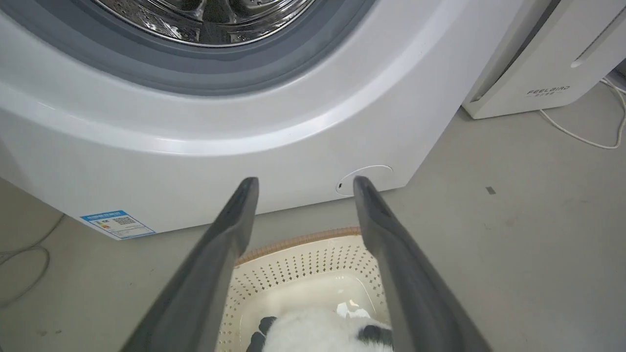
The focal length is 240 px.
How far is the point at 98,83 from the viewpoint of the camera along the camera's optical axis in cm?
23.2

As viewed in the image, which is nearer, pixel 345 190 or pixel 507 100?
pixel 345 190

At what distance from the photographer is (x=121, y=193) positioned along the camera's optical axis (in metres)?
0.346

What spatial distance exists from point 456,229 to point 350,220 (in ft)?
0.747

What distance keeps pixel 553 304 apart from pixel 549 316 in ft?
0.081

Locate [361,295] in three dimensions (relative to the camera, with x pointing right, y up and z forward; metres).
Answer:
(0.090, -0.225, 0.428)

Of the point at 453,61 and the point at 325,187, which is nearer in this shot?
the point at 453,61

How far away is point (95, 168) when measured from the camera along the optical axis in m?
0.294

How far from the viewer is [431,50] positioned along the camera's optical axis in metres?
0.257

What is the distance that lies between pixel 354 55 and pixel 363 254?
0.969 ft

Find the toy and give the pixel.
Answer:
(318, 332)

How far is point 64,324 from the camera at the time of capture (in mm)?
407

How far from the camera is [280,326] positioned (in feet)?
1.034

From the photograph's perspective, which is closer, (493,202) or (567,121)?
(493,202)

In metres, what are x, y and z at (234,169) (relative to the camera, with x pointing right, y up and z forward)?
(-0.112, 0.000, 0.357)

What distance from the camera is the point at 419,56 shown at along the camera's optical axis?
0.862ft

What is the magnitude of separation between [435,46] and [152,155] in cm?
35.2

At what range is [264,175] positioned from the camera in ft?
1.258
